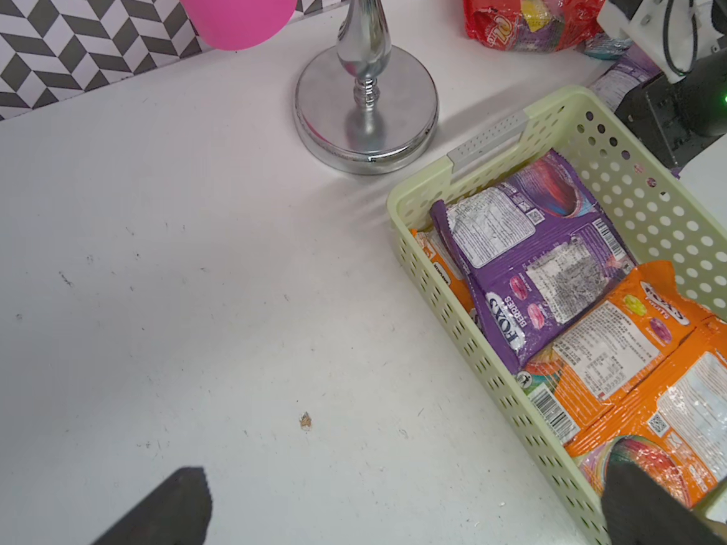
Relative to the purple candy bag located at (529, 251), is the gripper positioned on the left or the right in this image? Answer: left
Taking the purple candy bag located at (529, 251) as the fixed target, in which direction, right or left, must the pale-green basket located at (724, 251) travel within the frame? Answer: left
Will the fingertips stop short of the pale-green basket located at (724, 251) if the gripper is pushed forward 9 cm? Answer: yep
